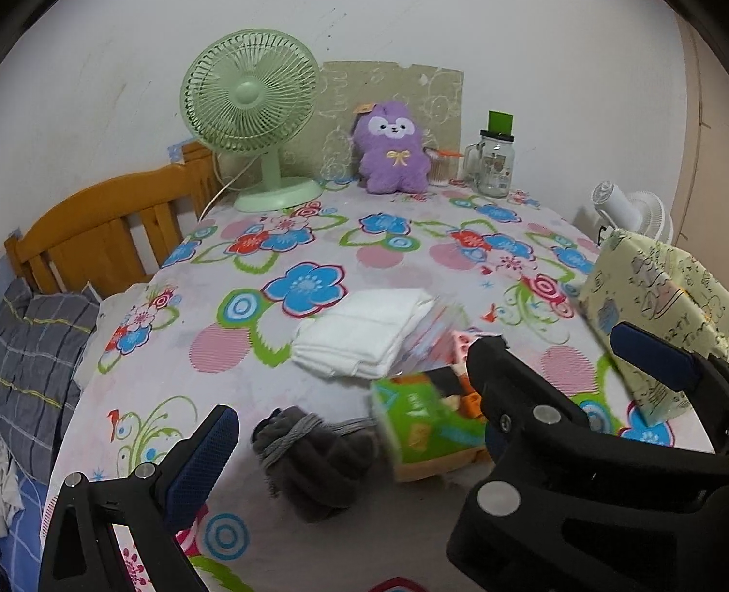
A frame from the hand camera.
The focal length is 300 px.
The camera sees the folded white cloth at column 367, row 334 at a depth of 17.8 cm.
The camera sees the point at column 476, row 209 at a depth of 48.5 cm.
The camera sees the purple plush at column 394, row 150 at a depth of 50.6 cm.
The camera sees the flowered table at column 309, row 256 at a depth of 33.9 cm.
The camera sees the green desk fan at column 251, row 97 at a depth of 33.1 cm.
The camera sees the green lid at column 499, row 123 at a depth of 47.5 cm.
